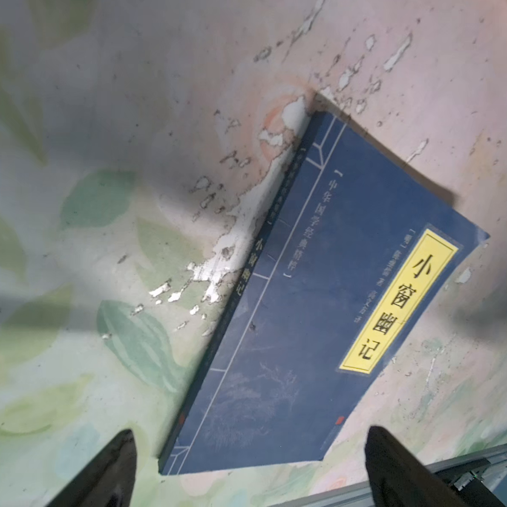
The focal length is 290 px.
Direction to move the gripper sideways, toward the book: right.
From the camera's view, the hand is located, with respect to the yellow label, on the left.
